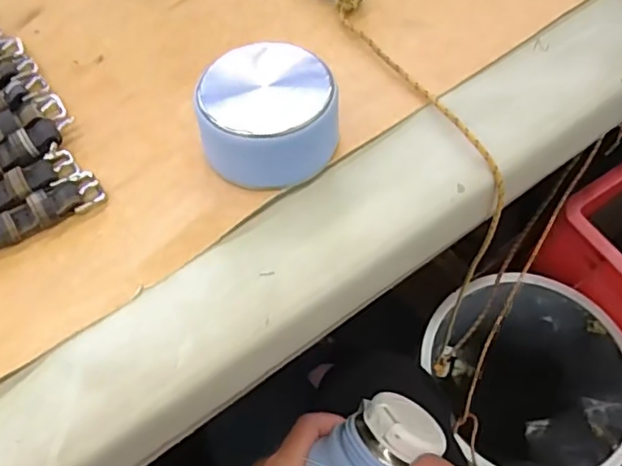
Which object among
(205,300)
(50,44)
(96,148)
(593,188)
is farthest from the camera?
(593,188)

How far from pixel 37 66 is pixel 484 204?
27.9 centimetres

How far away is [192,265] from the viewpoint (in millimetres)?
286

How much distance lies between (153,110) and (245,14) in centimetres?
9.2

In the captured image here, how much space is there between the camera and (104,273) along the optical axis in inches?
11.32

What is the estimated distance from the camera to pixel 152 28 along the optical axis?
36.4cm

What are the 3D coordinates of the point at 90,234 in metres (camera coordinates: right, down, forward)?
(-0.116, 0.001, 0.298)

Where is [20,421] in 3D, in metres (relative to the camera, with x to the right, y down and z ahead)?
(-0.128, 0.083, 0.251)

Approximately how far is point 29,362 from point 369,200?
7.13 inches

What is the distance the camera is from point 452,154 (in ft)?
1.023

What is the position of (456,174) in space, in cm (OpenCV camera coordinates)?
(7.7, -3.1, 30.7)

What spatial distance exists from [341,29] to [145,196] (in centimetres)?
15.8

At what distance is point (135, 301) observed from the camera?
27.9 cm

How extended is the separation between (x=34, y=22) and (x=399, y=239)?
10.88 inches

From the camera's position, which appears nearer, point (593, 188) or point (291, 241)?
point (291, 241)

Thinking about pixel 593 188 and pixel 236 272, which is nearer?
pixel 236 272

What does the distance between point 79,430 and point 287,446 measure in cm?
17.7

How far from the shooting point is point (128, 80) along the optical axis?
0.342 m

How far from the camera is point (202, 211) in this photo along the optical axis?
29.6cm

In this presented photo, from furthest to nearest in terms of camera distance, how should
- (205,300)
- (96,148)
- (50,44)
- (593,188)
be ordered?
(593,188)
(50,44)
(96,148)
(205,300)

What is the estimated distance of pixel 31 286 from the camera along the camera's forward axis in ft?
0.930

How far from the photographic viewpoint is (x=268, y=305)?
277 millimetres
